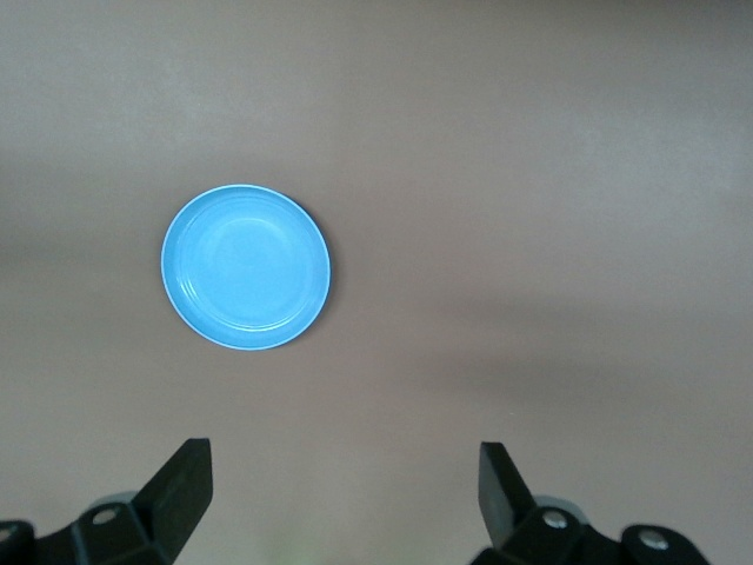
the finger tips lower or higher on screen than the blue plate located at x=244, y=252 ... Lower.
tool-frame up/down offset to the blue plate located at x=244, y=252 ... 5.3 cm up.
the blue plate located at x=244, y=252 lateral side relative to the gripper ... Left.
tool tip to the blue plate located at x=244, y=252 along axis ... 39.5 cm.
